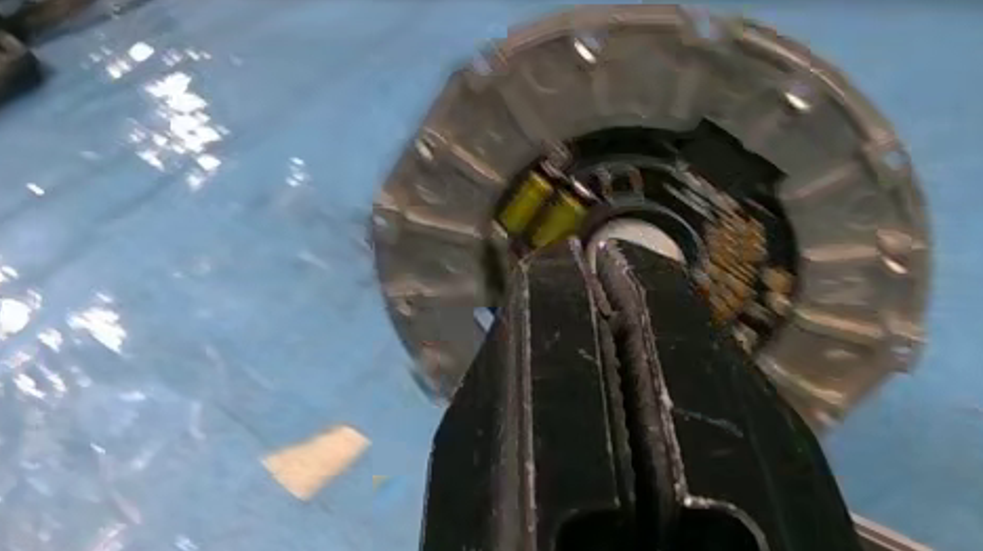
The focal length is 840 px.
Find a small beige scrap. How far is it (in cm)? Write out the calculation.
Pixel: (316, 461)
Opposite edges: (280, 483), (355, 429)
Span in the image = √((355 - 280)² + (483 - 429)²) = 92 px
Real span ≈ 2.6 cm
Depth = focal length · real span / span in the image = 840 · 2.6 / 92 = 23.7 cm
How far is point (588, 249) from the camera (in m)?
0.11
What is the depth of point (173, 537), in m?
0.24
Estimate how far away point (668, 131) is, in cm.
11.7
